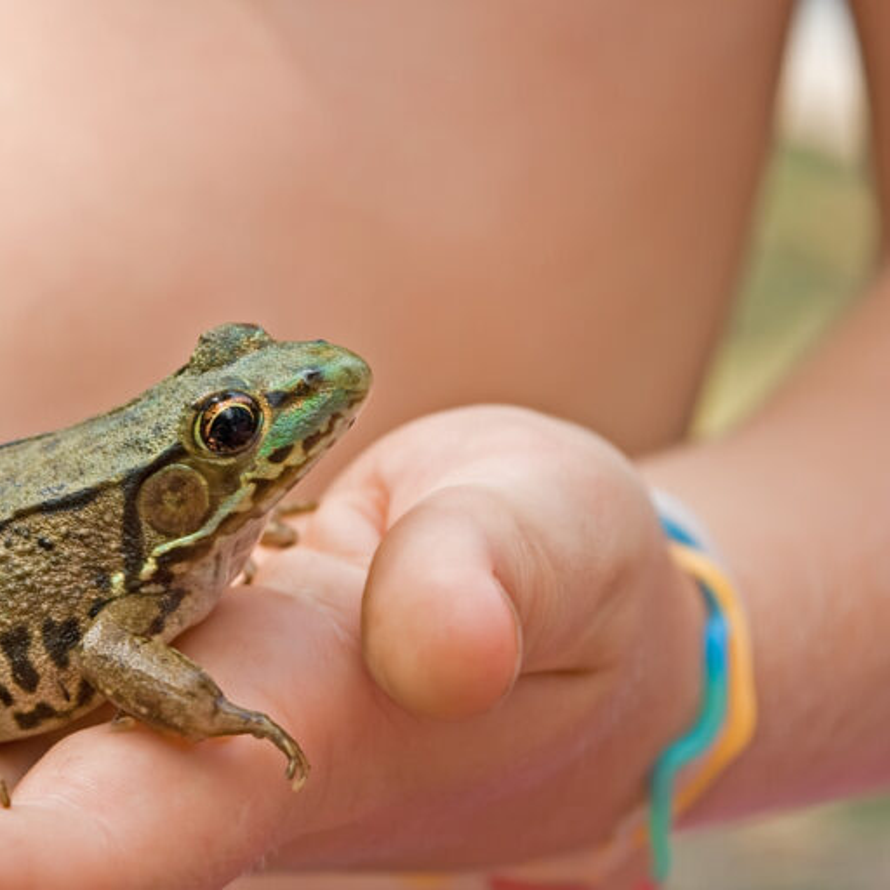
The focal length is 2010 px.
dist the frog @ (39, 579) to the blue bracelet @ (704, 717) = 83 mm
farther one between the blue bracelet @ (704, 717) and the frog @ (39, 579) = The blue bracelet
